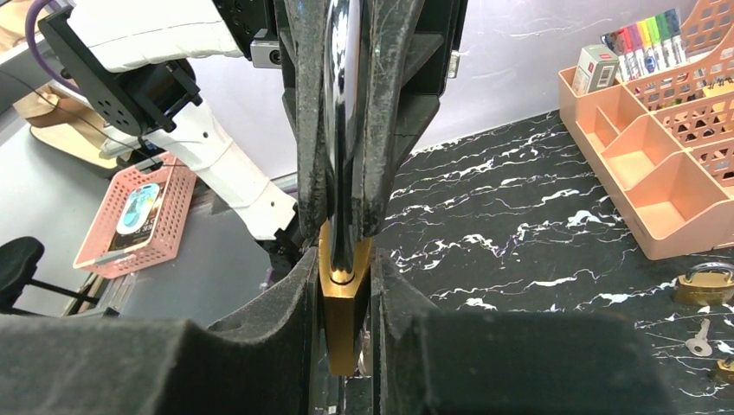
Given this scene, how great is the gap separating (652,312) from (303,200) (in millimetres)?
482

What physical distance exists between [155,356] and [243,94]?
0.759 m

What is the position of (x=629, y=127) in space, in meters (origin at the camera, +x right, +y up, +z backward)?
(0.354, 0.113, -0.502)

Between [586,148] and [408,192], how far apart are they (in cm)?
29.3

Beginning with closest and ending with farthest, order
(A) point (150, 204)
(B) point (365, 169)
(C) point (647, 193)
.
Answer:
(B) point (365, 169) < (C) point (647, 193) < (A) point (150, 204)

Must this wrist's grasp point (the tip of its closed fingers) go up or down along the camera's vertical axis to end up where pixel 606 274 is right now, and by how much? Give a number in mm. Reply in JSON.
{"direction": "down", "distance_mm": 61}

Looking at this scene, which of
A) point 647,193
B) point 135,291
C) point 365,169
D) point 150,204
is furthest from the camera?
point 150,204

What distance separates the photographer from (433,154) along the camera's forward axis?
73.0 centimetres

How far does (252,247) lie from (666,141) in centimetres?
68.4

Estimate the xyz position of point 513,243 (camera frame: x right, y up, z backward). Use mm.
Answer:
(209, -46, -536)

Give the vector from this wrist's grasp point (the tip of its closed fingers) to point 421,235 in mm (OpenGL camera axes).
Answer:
(95, -22, -458)

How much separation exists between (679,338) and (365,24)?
47.9 centimetres

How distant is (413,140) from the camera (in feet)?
0.413

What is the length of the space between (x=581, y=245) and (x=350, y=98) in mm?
511

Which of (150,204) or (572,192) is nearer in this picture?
(572,192)

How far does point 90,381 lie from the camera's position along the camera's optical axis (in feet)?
0.102

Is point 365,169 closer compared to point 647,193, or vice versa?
point 365,169

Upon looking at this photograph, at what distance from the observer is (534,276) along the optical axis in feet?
1.614

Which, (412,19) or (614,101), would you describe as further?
(614,101)

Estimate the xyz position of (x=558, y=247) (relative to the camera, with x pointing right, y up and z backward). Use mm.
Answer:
(259, -49, -507)

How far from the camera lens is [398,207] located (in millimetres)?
671

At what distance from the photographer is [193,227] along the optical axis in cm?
86.9

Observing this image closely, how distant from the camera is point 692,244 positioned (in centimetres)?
42.8

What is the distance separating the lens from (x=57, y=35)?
0.311 m

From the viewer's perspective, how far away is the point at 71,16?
1.017 ft

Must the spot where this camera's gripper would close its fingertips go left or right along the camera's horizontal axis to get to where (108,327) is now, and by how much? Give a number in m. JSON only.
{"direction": "left", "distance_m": 0.016}

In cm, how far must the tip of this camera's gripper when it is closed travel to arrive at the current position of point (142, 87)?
33.7
